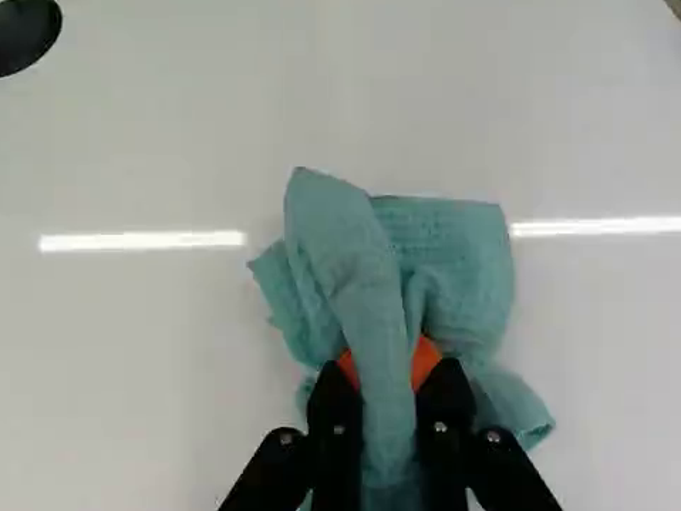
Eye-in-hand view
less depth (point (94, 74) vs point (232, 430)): point (232, 430)
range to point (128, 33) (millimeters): 314
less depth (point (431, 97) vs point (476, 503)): point (476, 503)
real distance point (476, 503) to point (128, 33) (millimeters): 422
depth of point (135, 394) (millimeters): 216
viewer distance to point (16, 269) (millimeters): 256
